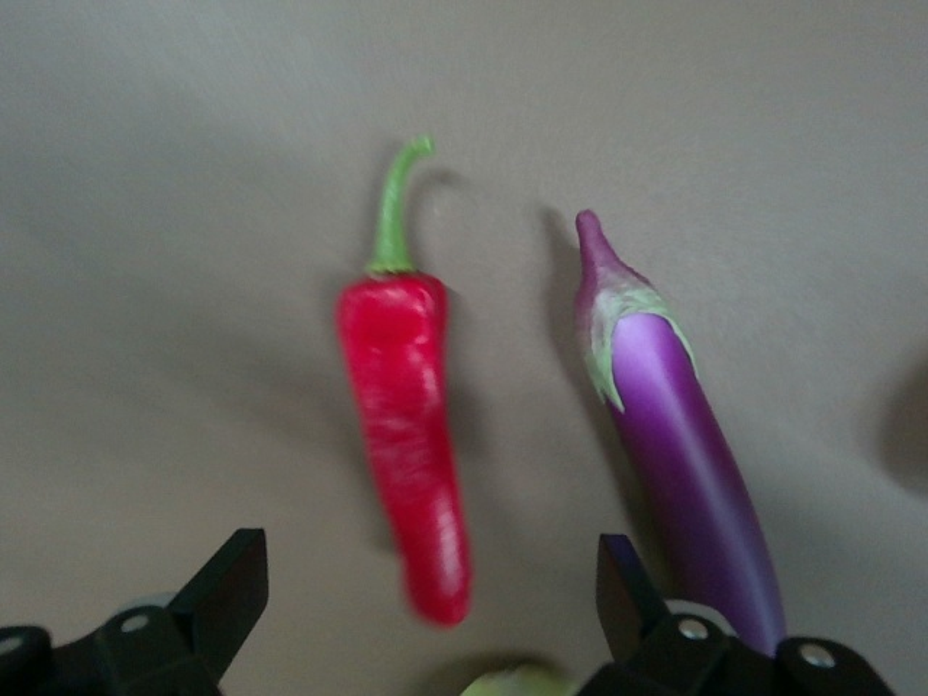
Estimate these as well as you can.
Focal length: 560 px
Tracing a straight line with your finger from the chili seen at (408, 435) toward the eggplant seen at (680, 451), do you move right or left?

Right.

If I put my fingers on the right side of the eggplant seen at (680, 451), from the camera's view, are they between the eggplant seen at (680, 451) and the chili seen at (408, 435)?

No.

